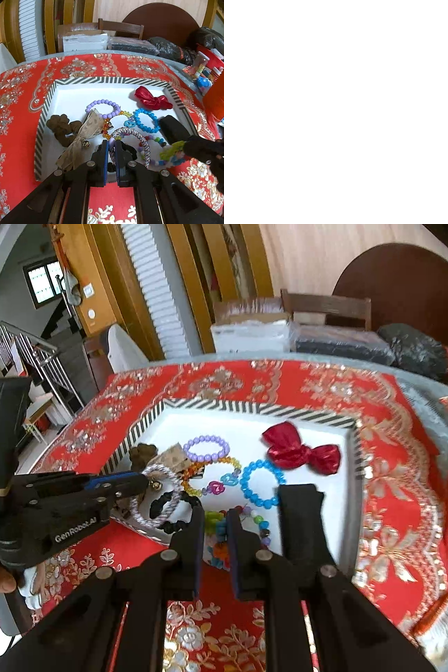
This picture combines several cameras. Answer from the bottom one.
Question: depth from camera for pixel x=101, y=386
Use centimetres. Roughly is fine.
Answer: 123 centimetres, roughly.

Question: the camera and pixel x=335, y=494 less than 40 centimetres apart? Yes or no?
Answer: Yes

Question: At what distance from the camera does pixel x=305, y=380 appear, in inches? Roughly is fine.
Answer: Its depth is about 16 inches.

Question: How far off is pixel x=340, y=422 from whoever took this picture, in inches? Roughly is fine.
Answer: 10 inches.

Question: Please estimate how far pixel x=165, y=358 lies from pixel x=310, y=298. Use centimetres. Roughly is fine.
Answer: Best guess: 91 centimetres.

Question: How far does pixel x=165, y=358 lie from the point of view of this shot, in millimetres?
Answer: Looks like 1210 millimetres.

